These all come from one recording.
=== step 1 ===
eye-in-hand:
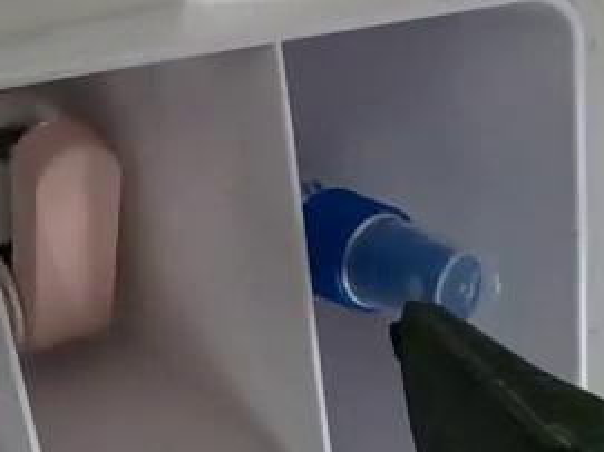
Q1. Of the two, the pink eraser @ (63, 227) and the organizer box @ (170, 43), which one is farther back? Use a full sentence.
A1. For the pink eraser @ (63, 227) versus the organizer box @ (170, 43), the deeper object is the pink eraser.

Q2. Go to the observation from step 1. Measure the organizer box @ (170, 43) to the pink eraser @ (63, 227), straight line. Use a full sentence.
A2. distance from the organizer box @ (170, 43) to the pink eraser @ (63, 227) is roughly 81 millimetres

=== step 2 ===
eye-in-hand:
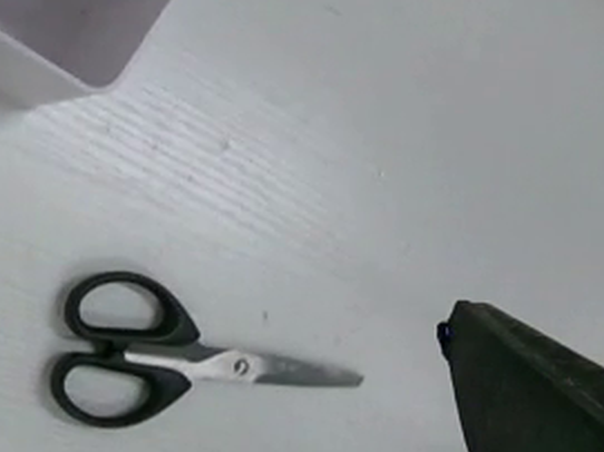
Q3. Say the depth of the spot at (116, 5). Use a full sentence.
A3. The camera sees the spot at (116, 5) at a depth of 308 millimetres.

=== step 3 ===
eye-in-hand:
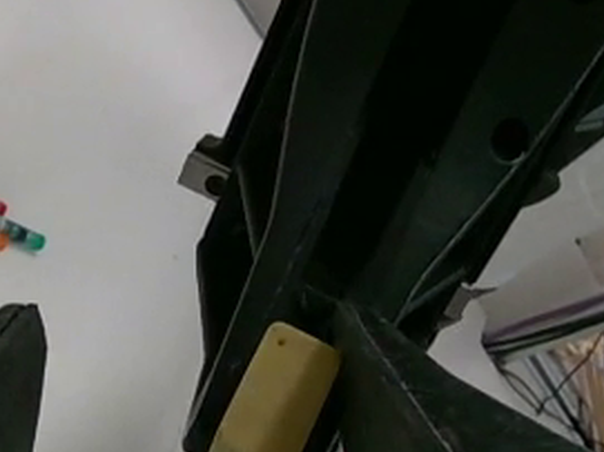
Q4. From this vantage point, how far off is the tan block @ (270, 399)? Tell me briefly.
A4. The depth at the tan block @ (270, 399) is 134 millimetres.

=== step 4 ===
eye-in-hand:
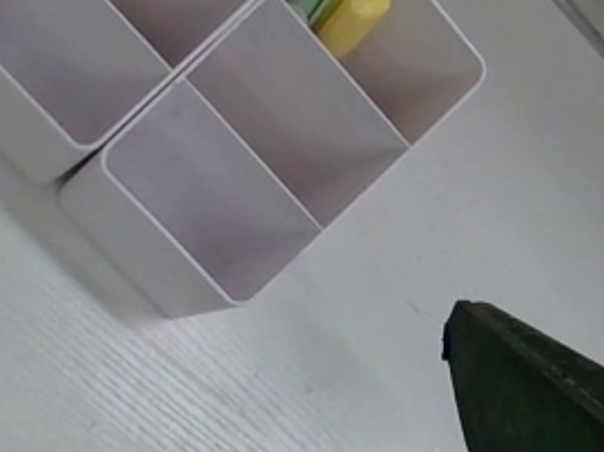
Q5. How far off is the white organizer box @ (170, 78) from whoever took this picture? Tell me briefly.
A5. The depth of the white organizer box @ (170, 78) is 368 millimetres.

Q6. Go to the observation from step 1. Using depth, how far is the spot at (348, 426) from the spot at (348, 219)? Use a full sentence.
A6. The real-world distance between the spot at (348, 426) and the spot at (348, 219) is approximately 52 millimetres.

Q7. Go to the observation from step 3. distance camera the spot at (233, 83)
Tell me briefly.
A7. The spot at (233, 83) sits 755 millimetres from the camera.

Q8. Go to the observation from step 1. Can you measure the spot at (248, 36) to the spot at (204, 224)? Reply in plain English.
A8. Straight-line distance, the spot at (248, 36) to the spot at (204, 224): 52 millimetres.

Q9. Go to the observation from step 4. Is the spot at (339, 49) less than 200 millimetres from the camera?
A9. no

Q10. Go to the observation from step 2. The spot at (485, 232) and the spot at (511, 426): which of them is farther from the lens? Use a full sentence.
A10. Looking at the spot at (485, 232) and the spot at (511, 426), the one further back is the spot at (485, 232).

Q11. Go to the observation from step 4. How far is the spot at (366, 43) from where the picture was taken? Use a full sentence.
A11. The photo places the spot at (366, 43) at a depth of 429 millimetres.

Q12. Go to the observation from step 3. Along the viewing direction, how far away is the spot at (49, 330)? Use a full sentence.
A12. From the look of it, the spot at (49, 330) is 469 millimetres from the camera.

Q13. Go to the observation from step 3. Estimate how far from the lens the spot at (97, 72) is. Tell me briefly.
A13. The spot at (97, 72) is at a depth of 598 millimetres.

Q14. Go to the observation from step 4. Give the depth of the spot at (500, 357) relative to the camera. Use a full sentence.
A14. From the lens, the spot at (500, 357) is about 128 millimetres away.

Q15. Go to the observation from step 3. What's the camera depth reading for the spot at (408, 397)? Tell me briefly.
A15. The spot at (408, 397) sits 100 millimetres from the camera.

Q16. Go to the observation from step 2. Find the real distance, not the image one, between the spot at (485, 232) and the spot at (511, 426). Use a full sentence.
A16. The spot at (511, 426) lies at a distance from the spot at (485, 232) of about 360 millimetres.

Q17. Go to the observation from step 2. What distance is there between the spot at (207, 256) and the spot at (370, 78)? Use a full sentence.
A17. From the spot at (207, 256) to the spot at (370, 78) it is 123 millimetres.

